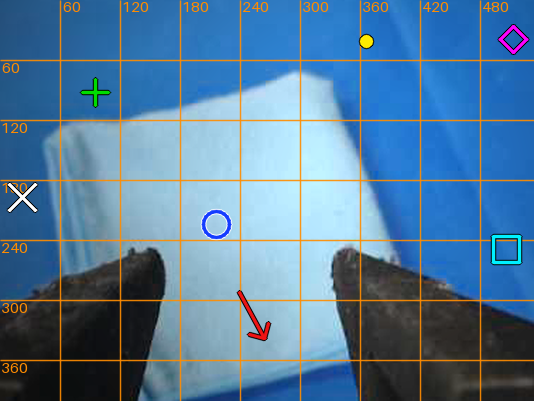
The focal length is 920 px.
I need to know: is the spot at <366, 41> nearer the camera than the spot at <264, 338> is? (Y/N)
N.

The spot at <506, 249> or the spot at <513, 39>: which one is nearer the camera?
The spot at <506, 249>.

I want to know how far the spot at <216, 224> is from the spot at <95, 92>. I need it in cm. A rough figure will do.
Approx. 10 cm.

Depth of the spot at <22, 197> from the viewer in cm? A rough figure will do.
Approx. 44 cm.

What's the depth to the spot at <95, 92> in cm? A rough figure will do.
Approx. 48 cm.

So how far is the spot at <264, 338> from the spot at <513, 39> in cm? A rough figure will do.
Approx. 22 cm.

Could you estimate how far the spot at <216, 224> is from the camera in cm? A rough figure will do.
Approx. 43 cm.

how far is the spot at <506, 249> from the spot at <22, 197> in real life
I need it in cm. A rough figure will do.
Approx. 23 cm.

